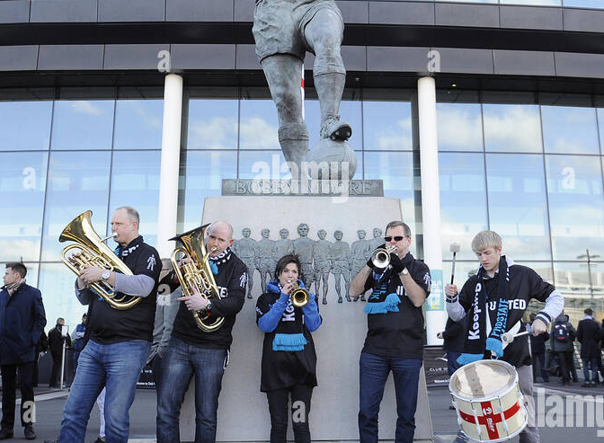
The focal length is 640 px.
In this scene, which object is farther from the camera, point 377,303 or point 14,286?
point 14,286

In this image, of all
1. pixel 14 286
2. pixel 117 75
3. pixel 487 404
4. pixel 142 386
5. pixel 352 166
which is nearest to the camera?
pixel 487 404

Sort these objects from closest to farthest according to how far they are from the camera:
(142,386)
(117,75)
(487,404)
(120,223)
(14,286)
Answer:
(487,404) → (120,223) → (14,286) → (142,386) → (117,75)

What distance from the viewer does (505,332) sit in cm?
477

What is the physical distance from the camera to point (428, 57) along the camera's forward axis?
832 inches

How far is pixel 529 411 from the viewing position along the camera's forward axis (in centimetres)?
458

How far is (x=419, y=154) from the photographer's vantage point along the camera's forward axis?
22121mm

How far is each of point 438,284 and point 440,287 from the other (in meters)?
0.18

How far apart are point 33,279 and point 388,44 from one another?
14009 millimetres

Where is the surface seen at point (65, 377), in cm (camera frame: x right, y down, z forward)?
(-714, 472, 1942)

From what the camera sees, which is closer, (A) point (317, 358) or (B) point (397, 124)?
(A) point (317, 358)

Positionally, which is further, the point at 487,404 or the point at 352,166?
the point at 352,166

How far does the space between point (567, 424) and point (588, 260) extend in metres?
14.1

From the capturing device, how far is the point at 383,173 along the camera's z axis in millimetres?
21961

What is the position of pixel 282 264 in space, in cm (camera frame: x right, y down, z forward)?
(-15, 34, 500)

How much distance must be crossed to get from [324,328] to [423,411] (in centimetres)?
110

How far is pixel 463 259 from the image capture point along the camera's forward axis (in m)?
21.5

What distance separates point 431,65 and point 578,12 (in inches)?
189

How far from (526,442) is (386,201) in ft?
8.30

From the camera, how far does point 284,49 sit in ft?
21.0

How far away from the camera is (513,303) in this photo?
4840mm

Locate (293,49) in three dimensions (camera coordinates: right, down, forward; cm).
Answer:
(-9, -172, 647)

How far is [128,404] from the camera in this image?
4703 mm
